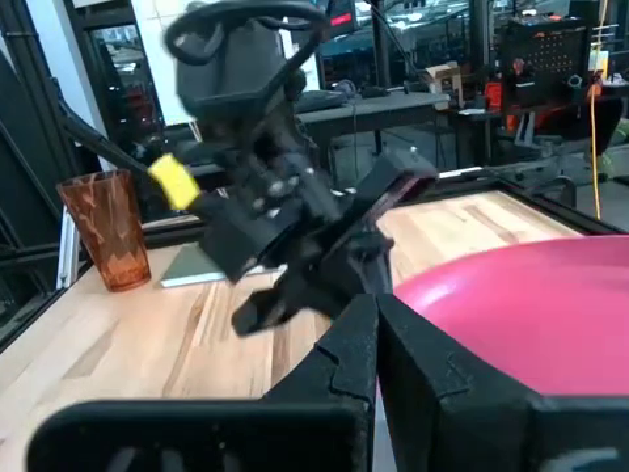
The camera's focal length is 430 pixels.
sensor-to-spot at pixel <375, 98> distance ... 1.33 meters
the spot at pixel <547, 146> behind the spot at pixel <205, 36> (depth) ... 3.15 meters
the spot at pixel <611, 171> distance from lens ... 3.43 meters
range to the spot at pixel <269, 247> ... 0.25 meters
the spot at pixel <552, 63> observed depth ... 2.58 meters
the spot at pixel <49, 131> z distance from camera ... 0.67 meters
